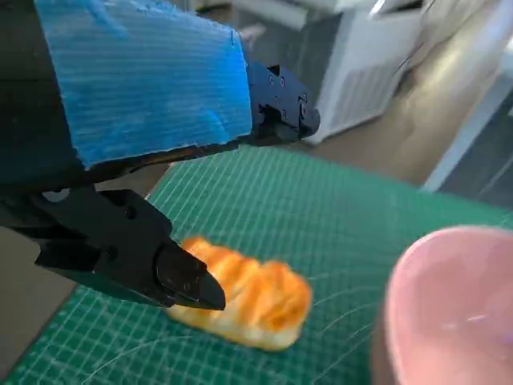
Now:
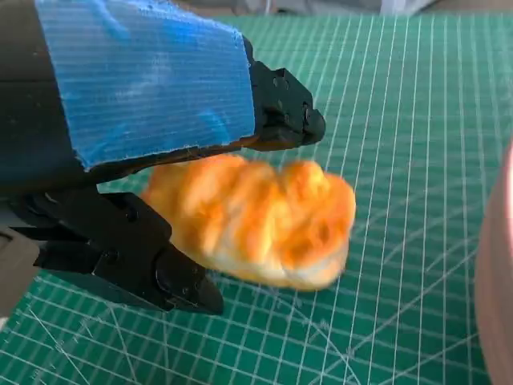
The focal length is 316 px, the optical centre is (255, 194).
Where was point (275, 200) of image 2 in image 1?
[263, 288]
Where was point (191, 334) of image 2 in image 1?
[187, 378]
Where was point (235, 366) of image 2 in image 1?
out of view
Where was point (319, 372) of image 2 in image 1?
out of view
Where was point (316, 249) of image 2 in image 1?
[288, 321]
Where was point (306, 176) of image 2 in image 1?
[283, 275]
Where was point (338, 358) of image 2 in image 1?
out of view
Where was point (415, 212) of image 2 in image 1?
[339, 304]
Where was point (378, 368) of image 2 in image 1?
out of view
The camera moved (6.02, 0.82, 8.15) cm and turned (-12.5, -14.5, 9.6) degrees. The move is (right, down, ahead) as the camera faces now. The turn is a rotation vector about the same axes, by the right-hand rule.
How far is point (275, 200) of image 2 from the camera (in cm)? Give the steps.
Match in image 1: (263, 288)
Lens distortion: small
With the camera's turn undone = (263, 288) rotated by (12.5, 14.5, -9.6) degrees = (353, 209)
Parallax in x = 353 − 275 = 78 px
Pixels from centre = 353 − 255 = 98 px
Depth = (focal length × move right − pixels from centre × move ahead) / parallax = (316 × 6.02 − 98 × 8.15) / 78 = (1902.32 − 798.7) / 78 = 1103.62 / 78 = 14.1 cm
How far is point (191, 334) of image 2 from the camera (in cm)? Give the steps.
Match in image 1: (187, 378)
Lens distortion: small
With the camera's turn undone = (187, 378) rotated by (12.5, 14.5, -9.6) degrees = (293, 295)
Parallax in x = 293 − 191 = 102 px
Pixels from centre = 293 − 255 = 38 px
Depth = (focal length × move right − pixels from centre × move ahead) / parallax = (316 × 6.02 − 38 × 8.15) / 102 = (1902.32 − 309.7) / 102 = 1592.62 / 102 = 15.6 cm
